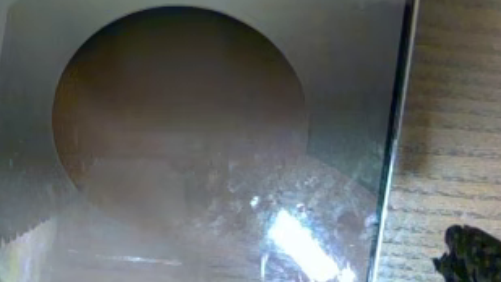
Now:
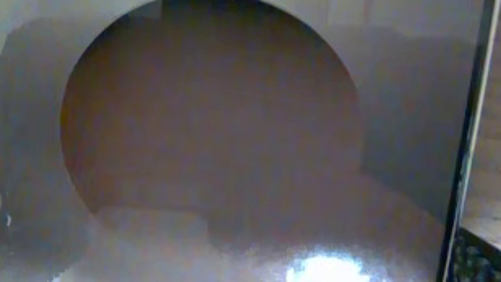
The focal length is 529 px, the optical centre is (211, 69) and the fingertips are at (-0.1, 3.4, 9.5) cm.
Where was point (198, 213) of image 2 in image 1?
[172, 189]
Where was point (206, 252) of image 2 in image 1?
[178, 225]
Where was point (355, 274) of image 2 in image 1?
[304, 241]
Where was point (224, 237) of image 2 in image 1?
[194, 211]
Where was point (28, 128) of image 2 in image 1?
[24, 120]
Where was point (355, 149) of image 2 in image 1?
[303, 139]
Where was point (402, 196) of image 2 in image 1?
[341, 175]
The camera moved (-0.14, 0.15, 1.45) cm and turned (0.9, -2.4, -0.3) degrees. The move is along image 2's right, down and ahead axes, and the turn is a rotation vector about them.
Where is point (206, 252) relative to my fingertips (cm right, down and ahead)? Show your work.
Match in image 1: (178, 225)
Lens distortion: small
Corrected for the turn = (178, 225) rotated by (-0.9, 2.4, 0.3) degrees = (199, 234)
Disparity in y = 234 - 252 = -18 px
Pixels from centre = 234 - 69 = 165 px
Depth = (focal length * move down - pixels from centre * move ahead) / disparity = (529 * 0.15 - 165 * 1.45) / (-18) = (79.35 - 239.25) / (-18) = -159.9 / (-18) = 8.9 cm
Right of the camera = (x - centre x) * depth / focal length = (206 - 211) * 8.9 / 529 = -0.1 cm
Down from the camera = (y - centre y) * depth / focal length = (252 - 69) * 8.9 / 529 = 3.1 cm
From the fingertips = (right, down, depth) - fingertips = (-0.1, 3.1, 8.9) - (-0.1, 3.4, 9.5) = (0.0, -0.3, -0.6) cm
Between the fingers? yes
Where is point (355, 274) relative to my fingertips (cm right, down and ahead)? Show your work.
Match in image 1: (304, 241)
Lens distortion: small
Corrected for the turn = (304, 241) rotated by (-0.9, 2.4, 0.3) degrees = (327, 252)
Disparity in x = 327 - 355 = -28 px
Pixels from centre = 327 - 211 = 116 px
Depth = (focal length * move right - pixels from centre * move ahead) / disparity = (529 * (-0.14) - 116 * 1.45) / (-28) = (-74.06 - 168.2) / (-28) = -242.26 / (-28) = 8.7 cm
Right of the camera = (x - centre x) * depth / focal length = (355 - 211) * 8.7 / 529 = 2.4 cm
Down from the camera = (y - centre y) * depth / focal length = (274 - 69) * 8.7 / 529 = 3.4 cm
From the fingertips = (right, down, depth) - fingertips = (2.4, 3.4, 8.7) - (-0.1, 3.4, 9.5) = (2.5, 0.0, -0.8) cm
Between the fingers? maybe
